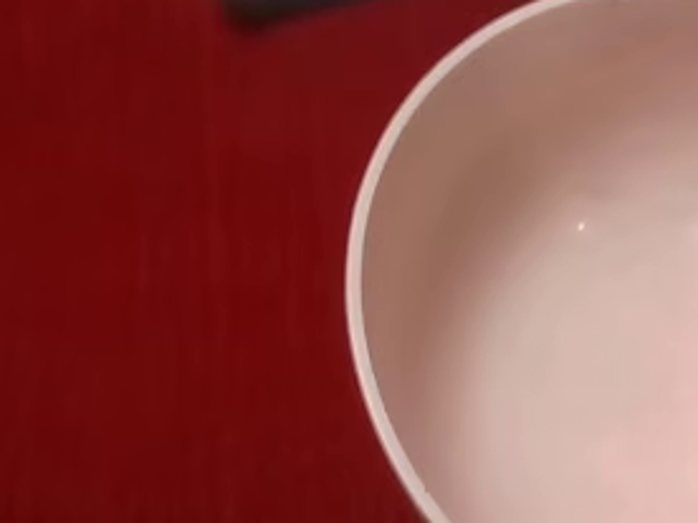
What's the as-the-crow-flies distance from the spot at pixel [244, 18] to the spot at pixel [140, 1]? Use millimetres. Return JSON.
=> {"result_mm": 28}
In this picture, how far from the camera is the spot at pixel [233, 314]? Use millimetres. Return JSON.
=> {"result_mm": 372}
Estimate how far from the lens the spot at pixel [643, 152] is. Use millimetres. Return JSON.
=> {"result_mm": 366}
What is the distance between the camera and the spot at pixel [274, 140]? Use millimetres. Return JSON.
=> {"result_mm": 390}
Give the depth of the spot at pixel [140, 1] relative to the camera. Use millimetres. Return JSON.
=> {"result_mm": 402}
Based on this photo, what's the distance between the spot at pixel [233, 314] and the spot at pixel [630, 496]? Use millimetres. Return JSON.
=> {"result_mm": 101}
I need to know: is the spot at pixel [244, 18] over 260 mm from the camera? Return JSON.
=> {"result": true}
